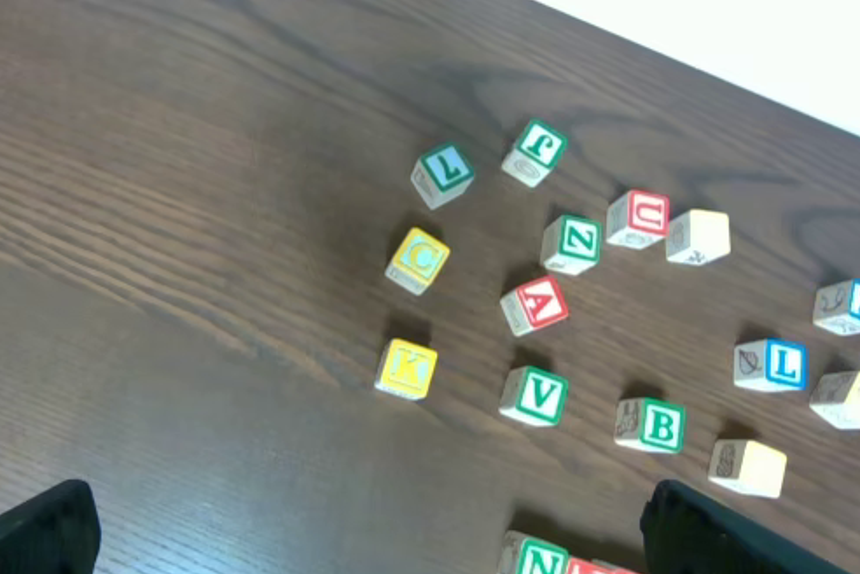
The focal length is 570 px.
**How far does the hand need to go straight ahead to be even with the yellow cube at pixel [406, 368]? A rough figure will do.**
That'd be 23 cm.

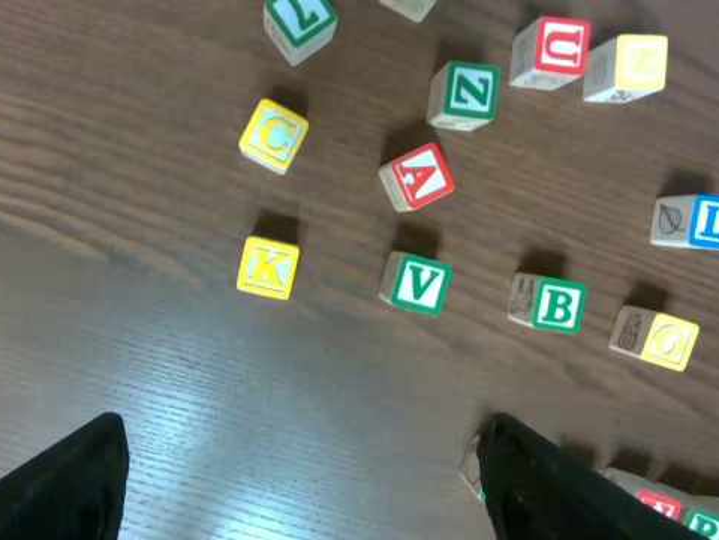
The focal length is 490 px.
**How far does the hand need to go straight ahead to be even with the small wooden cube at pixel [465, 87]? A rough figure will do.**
That'd be 22 cm.

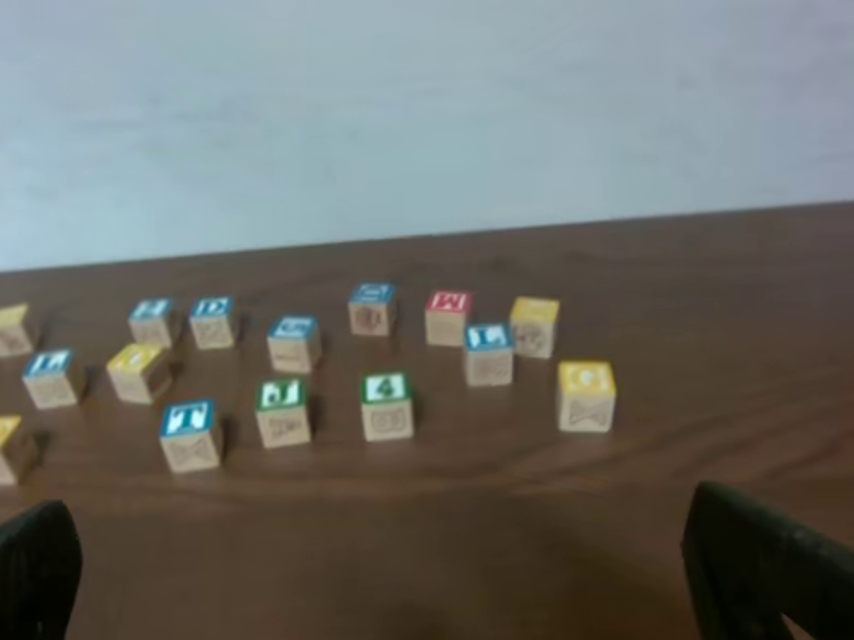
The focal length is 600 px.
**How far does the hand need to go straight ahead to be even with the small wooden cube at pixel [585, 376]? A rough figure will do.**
That'd be 24 cm.

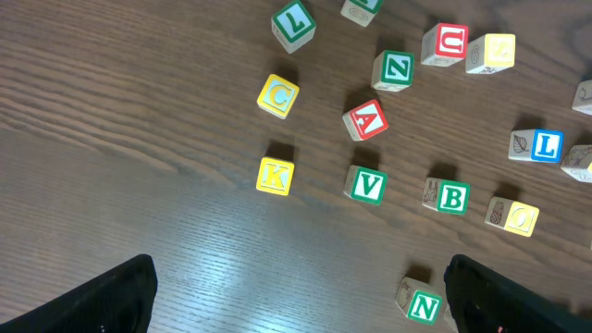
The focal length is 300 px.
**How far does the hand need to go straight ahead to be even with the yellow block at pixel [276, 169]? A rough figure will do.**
That'd be 17 cm.

